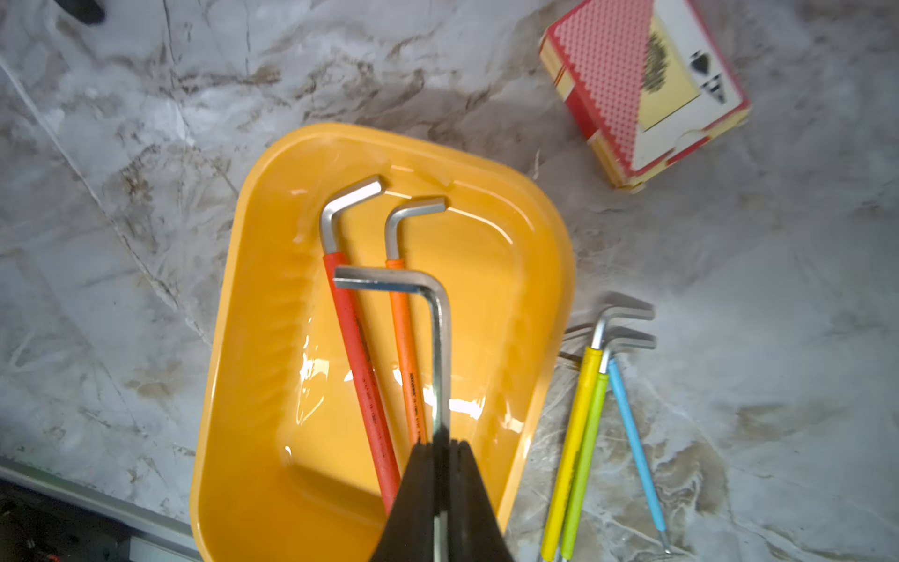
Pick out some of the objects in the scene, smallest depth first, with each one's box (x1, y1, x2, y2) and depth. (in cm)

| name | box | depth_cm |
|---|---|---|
| playing card box | [540, 0, 750, 189] | 16.6 |
| orange hex key | [319, 176, 400, 514] | 20.0 |
| orange hex key | [385, 197, 447, 446] | 20.7 |
| yellow plastic tray | [190, 124, 575, 562] | 22.5 |

